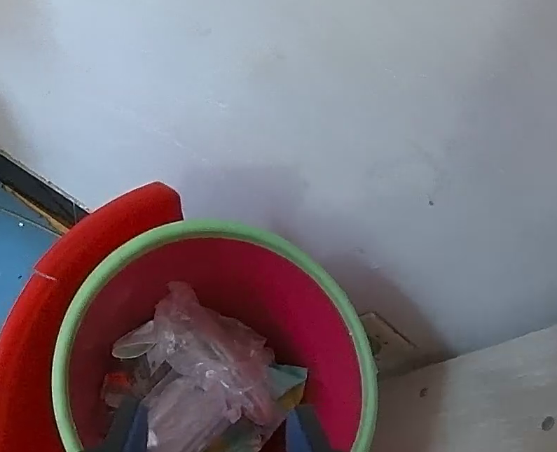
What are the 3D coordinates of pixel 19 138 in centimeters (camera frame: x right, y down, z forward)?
(-41.3, -16.1, 60.3)

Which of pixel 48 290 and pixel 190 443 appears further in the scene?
pixel 190 443

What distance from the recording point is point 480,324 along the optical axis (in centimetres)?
42.4

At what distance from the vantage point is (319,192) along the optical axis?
1.356 feet

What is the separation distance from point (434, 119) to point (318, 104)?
0.306ft

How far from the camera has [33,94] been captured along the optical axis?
495mm

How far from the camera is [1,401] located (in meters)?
0.228

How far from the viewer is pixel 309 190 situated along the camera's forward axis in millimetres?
418

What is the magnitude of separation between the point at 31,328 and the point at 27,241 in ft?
1.907

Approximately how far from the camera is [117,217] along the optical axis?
0.314 m

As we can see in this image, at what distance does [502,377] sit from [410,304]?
0.466 feet

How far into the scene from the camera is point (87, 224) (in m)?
0.302

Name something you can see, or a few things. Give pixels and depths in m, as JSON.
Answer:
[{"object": "red lid", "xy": [22, 359], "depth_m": 0.245}]

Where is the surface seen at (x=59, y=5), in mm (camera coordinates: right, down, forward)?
(-209, -240, 359)

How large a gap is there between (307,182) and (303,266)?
0.321ft

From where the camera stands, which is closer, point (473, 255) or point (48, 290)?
point (48, 290)

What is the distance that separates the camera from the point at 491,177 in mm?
305
